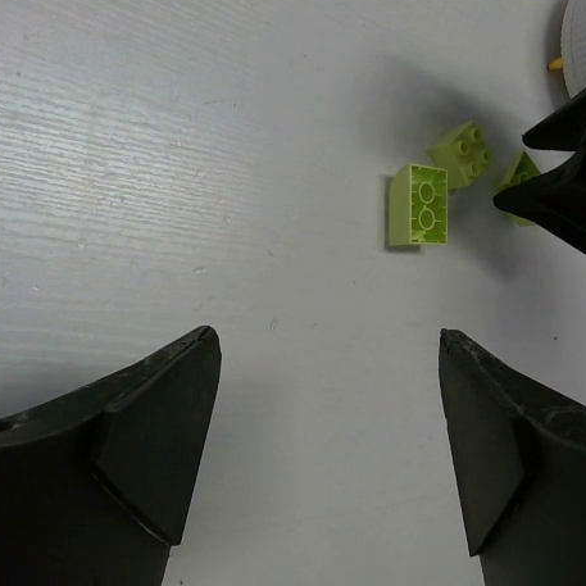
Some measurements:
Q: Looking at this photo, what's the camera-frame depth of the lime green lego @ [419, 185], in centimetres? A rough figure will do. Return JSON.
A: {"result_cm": 30}
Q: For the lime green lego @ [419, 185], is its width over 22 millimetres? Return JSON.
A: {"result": true}
